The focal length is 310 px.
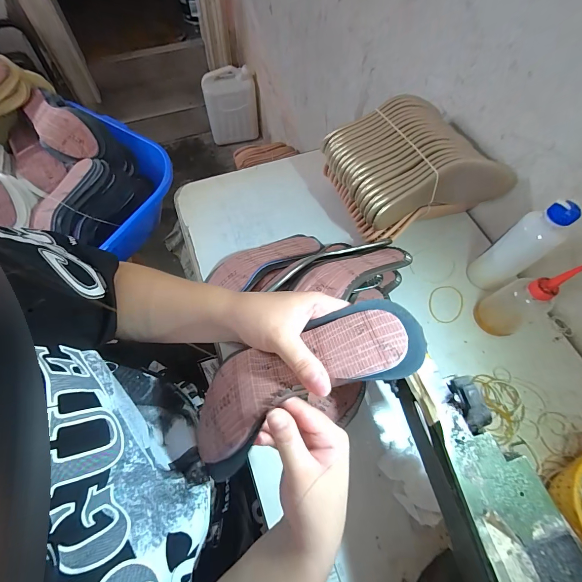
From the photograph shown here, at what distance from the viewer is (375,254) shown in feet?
1.525

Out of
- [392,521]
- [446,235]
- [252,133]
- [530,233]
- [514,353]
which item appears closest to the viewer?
[392,521]

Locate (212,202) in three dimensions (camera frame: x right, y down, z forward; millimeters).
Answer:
(-163, -181, 631)

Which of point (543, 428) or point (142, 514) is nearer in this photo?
point (142, 514)

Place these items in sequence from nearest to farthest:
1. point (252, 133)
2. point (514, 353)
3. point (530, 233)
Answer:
point (530, 233) < point (514, 353) < point (252, 133)

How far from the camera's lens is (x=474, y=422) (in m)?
0.275

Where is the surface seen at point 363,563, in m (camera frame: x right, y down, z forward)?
(0.086, 0.328, 0.368)

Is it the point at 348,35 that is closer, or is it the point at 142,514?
the point at 142,514

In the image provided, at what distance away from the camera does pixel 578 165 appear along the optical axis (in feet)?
1.395

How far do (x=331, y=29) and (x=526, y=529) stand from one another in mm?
1087

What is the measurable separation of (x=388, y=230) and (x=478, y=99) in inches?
9.92

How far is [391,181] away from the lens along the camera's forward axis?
46.9 cm

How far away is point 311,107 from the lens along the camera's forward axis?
1.145 meters

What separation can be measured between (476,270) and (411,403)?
32.6 cm

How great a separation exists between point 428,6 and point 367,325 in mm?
606

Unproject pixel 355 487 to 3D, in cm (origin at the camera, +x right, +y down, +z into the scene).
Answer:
(8.5, 26.0, 40.7)

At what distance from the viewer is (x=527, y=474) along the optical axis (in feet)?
0.837

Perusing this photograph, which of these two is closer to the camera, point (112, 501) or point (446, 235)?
point (112, 501)

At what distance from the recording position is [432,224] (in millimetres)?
589

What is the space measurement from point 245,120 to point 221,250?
54.08 inches

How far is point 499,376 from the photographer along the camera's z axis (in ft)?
1.529

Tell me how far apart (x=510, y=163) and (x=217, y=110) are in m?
1.530

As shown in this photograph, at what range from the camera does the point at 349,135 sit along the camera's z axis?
0.494 meters
